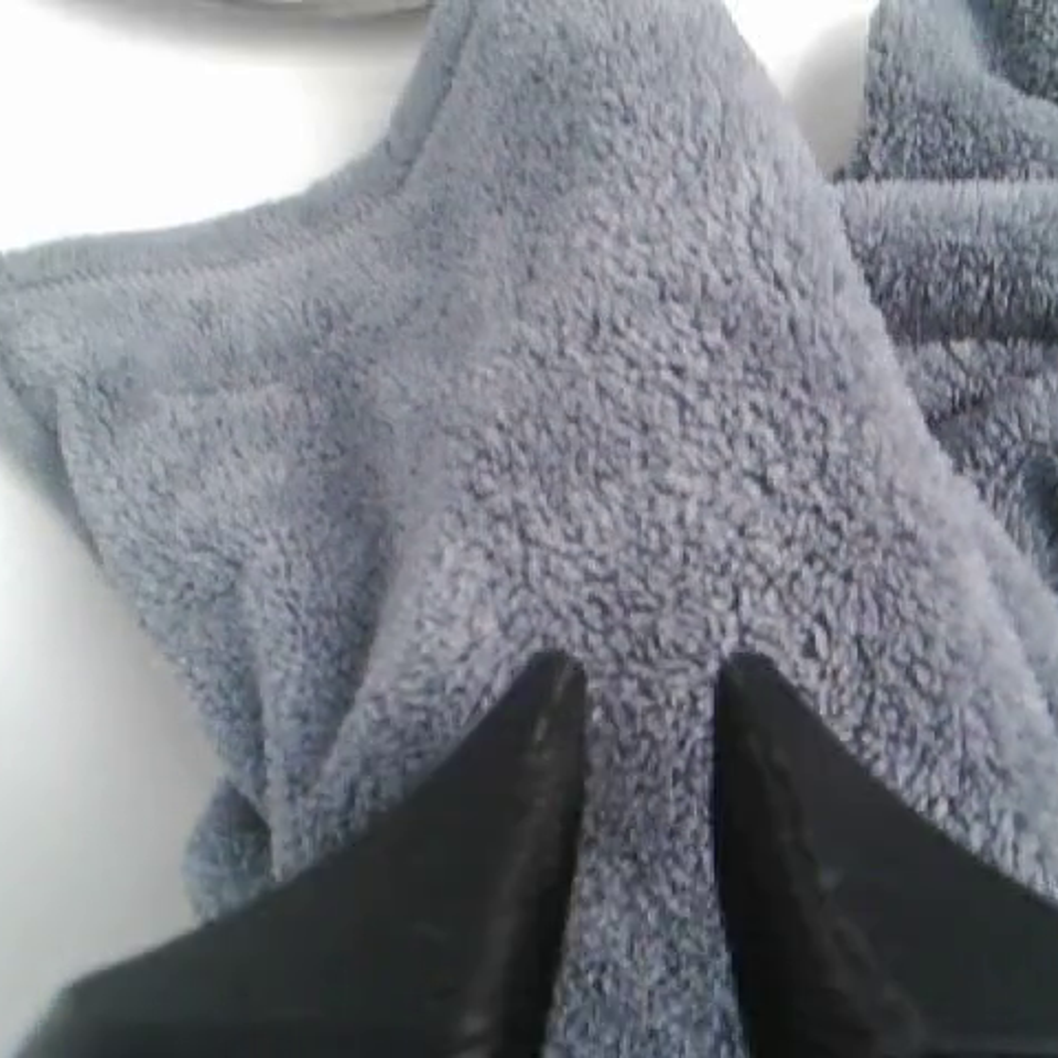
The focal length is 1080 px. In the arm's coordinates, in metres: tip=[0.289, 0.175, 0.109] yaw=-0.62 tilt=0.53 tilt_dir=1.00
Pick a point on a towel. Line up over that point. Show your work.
Towel: pixel (957, 428)
Where the gripper would land: (646, 734)
Offset right in the picture ≈ 0.051 m
Offset up in the picture ≈ 0.055 m
Picture right, in the arm's axes = (cos(yaw), sin(yaw)) = (cos(-0.62), sin(-0.62)) = (0.814, -0.581)
Picture up, in the arm's axes = (-sin(yaw), cos(yaw)) = (0.581, 0.814)
Move = offset right × picture right + offset up × picture up = 0.051 × (0.814, -0.581) + 0.055 × (0.581, 0.814) = (0.073, 0.015) m
Goal = tip + move = (0.289, 0.175) + (0.073, 0.015) = (0.362, 0.190) m
Distance to move = √(0.073² + 0.015²) = 0.075 m
Lined up before the move (within 0.02 m)? 0.075 ≥ 0.02, so no
